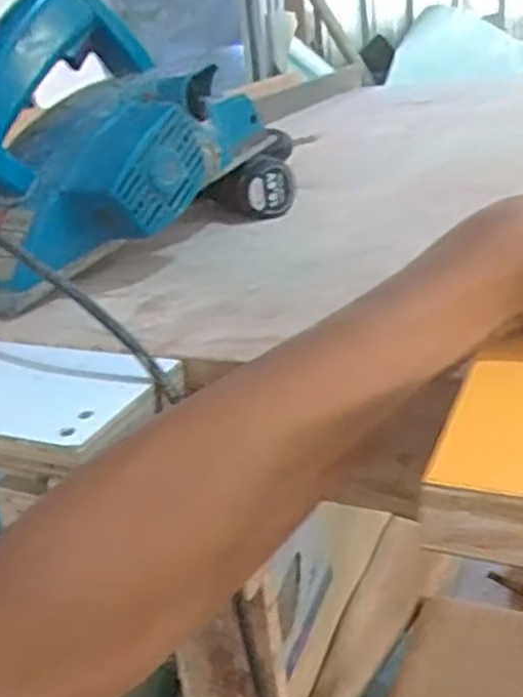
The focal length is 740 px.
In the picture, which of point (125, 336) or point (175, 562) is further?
point (125, 336)

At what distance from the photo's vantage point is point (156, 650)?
0.267m

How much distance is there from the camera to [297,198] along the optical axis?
605mm

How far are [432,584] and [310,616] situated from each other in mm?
332

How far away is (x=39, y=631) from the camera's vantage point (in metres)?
0.238

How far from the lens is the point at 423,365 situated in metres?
0.274

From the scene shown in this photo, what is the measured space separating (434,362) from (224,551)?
0.103 metres

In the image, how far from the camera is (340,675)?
908 mm

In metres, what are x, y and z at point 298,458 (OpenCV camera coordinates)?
(0.013, 0.040, 0.267)

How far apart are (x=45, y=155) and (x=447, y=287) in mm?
301

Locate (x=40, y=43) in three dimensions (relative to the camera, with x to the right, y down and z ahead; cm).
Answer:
(-13.4, -18.6, 45.2)

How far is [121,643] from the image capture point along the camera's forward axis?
250 millimetres

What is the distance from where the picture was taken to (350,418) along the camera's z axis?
0.271m

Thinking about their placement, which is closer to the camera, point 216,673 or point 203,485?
point 203,485

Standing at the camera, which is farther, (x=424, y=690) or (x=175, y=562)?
(x=424, y=690)

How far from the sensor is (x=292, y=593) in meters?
0.747

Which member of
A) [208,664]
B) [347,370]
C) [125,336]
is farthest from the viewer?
[208,664]

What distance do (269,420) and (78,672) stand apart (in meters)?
0.107

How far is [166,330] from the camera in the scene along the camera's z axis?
0.396 m

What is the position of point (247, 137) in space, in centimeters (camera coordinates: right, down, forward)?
(-1.1, -16.3, 57.8)

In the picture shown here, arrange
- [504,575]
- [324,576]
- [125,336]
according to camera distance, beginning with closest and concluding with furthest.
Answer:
[125,336] → [324,576] → [504,575]

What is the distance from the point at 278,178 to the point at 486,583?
3.251 feet

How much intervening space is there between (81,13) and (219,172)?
138 mm
